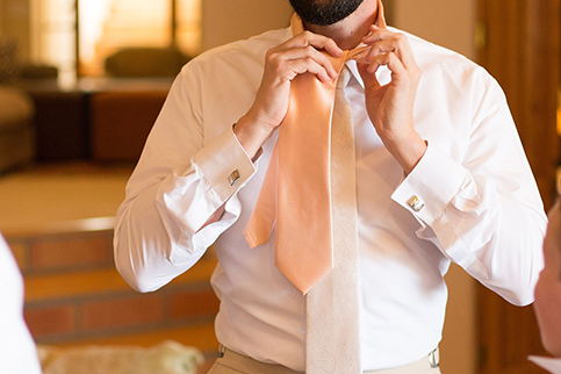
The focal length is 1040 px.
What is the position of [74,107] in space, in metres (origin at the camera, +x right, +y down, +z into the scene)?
(-1.68, -0.65, 8.59)

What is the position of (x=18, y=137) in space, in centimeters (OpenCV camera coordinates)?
(-200, -38, 804)

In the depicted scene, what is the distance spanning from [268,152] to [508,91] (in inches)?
120

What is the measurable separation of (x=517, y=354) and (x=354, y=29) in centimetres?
337

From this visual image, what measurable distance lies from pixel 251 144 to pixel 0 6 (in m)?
9.65

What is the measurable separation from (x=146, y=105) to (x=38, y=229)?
11.3 ft

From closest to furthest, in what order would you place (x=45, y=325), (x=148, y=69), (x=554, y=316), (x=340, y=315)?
1. (x=554, y=316)
2. (x=340, y=315)
3. (x=45, y=325)
4. (x=148, y=69)

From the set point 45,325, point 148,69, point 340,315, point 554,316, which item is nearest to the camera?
point 554,316

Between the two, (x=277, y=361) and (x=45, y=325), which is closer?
(x=277, y=361)

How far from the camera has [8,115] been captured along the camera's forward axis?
761 centimetres

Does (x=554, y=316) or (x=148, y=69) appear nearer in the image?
(x=554, y=316)

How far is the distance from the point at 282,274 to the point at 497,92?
0.47 meters

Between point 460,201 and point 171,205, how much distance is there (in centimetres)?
43

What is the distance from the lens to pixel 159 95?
8299 mm

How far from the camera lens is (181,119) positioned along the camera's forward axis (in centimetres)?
175

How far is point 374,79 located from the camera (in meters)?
1.55

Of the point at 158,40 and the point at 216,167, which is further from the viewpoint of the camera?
the point at 158,40

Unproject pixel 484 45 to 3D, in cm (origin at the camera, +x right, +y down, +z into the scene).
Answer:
(87, -60, 439)

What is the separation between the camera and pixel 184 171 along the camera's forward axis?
1.57 m

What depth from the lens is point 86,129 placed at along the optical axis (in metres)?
8.68

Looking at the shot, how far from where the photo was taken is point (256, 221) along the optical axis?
1628mm

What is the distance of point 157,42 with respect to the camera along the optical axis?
432 inches

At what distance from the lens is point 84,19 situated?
10.9 meters
